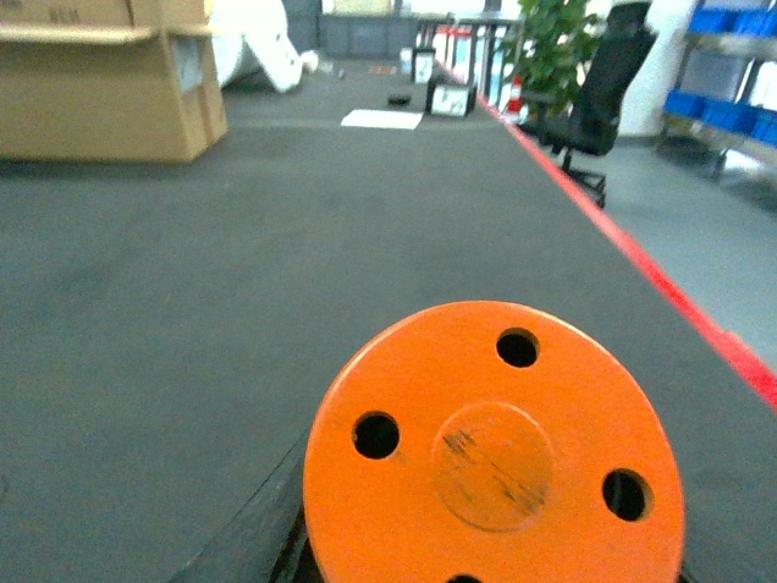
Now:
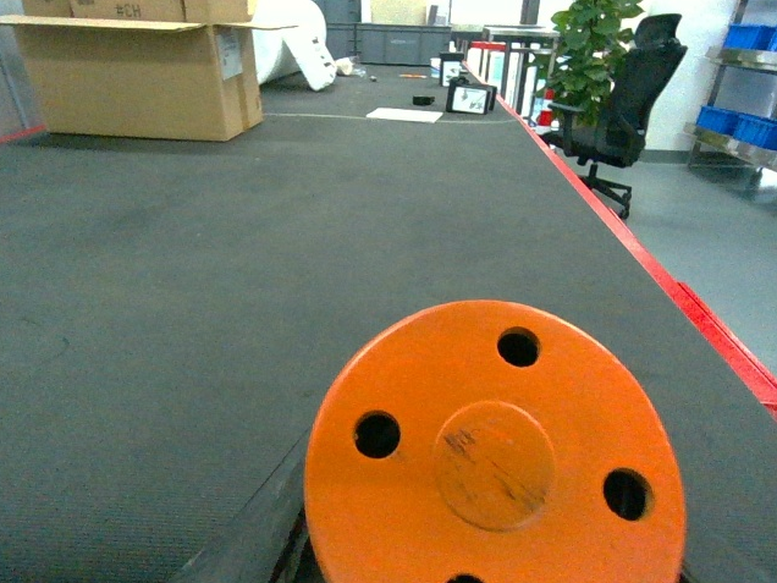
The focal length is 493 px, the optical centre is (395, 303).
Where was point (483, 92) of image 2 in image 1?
[463, 92]
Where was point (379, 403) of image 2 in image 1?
moved
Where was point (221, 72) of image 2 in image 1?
[179, 85]
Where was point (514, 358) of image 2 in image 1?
on the gripper
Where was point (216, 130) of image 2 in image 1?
[177, 150]
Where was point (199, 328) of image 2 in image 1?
[180, 443]
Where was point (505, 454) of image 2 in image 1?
moved
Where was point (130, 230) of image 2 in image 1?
[83, 293]
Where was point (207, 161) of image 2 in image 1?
[169, 190]
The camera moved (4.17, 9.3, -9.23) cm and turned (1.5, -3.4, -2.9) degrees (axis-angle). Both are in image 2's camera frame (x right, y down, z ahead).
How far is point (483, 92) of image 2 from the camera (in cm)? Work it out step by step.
Match in image 1: (463, 92)
Lens distortion: small
With the camera's turn undone = (463, 92) rotated by (-1.5, 3.4, 2.9) degrees = (503, 109)
Parallax in x = 503 - 483 = 20 px
Pixels from centre = 503 - 395 = 108 px
Depth = (focal length · move right - pixels from centre · move ahead) / parallax = (493 · 4.17 - 108 · (-9.23)) / 20 = (2055.81 - (-996.84)) / 20 = 3052.65 / 20 = 152.6 cm
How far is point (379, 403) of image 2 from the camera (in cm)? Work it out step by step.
Match in image 1: it moved, so can't triangulate
Estimated depth ≈ 6.8 cm
